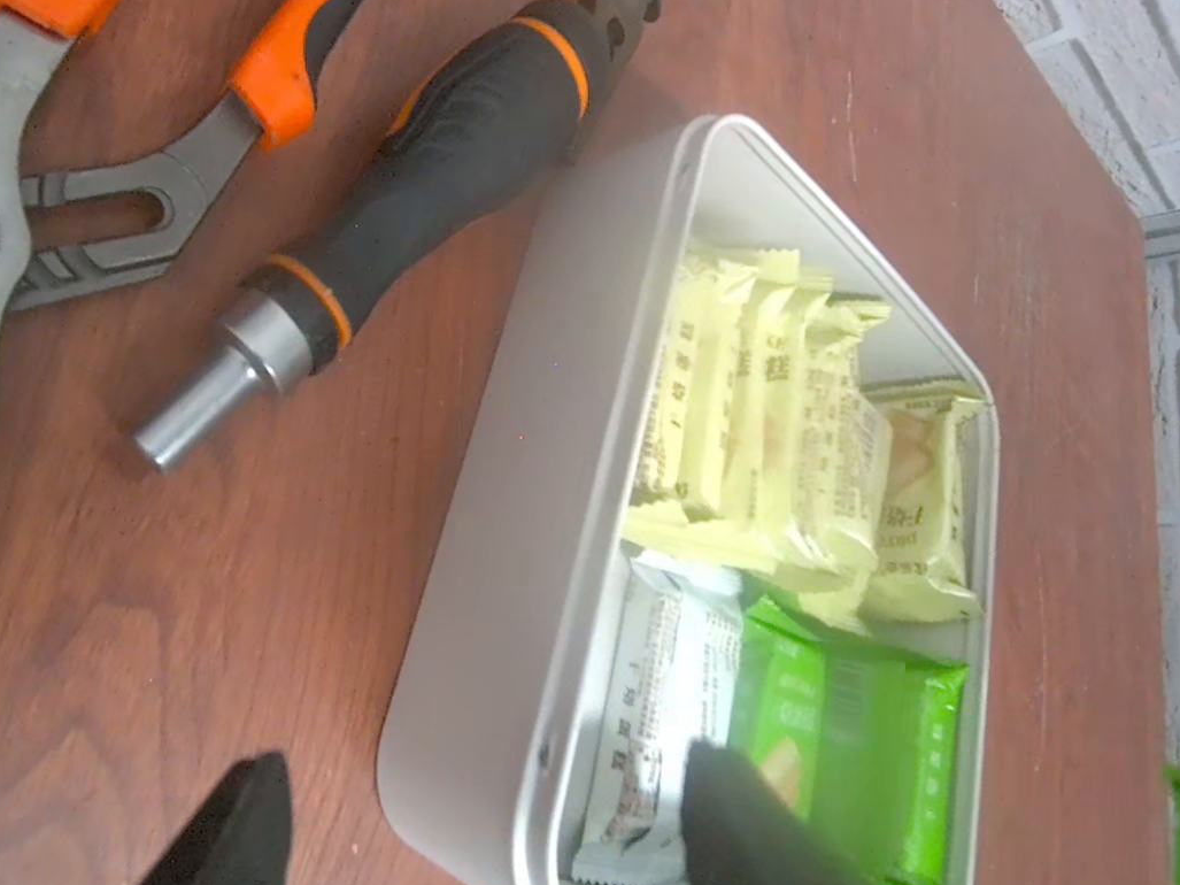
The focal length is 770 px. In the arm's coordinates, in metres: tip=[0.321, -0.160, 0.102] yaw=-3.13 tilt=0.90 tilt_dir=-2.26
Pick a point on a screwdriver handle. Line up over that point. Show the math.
Screwdriver handle: pixel (483, 130)
Going straight down, the gripper lands at: (235, 648)
Error right in the picture ≈ 0.040 m
Error up in the picture ≈ 0.108 m
Picture right, in the arm's axes = (cos(yaw), sin(yaw)) = (cos(-3.13), sin(-3.13)) = (-1.000, -0.012)
Picture up, in the arm's axes = (-sin(yaw), cos(yaw)) = (0.012, -1.000)
Move = error right × picture right + error up × picture up = 0.040 × (-1.000, -0.012) + 0.108 × (0.012, -1.000) = (-0.039, -0.108) m
New position = tip + move = (0.321, -0.160) + (-0.039, -0.108) = (0.282, -0.268) m
Distance to move = √((-0.039)² + (-0.108)²) = 0.115 m
Already lined up (within 0.02 m)? 0.115 ≥ 0.02, so no
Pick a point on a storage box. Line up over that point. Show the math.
Storage box: pixel (491, 733)
Going straight down, the gripper lands at: (235, 648)
Error right in the picture ≈ 0.039 m
Error up in the picture ≈ -0.014 m
Picture right, in the arm's axes = (cos(yaw), sin(yaw)) = (cos(-3.13), sin(-3.13)) = (-1.000, -0.012)
Picture up, in the arm's axes = (-sin(yaw), cos(yaw)) = (0.012, -1.000)
Move = error right × picture right + error up × picture up = 0.039 × (-1.000, -0.012) + (-0.014) × (0.012, -1.000) = (-0.039, 0.014) m
New position = tip + move = (0.321, -0.160) + (-0.039, 0.014) = (0.282, -0.146) m
Distance to move = √((-0.039)² + 0.014²) = 0.041 m
Already lined up (within 0.02 m)? 0.041 ≥ 0.02, so no
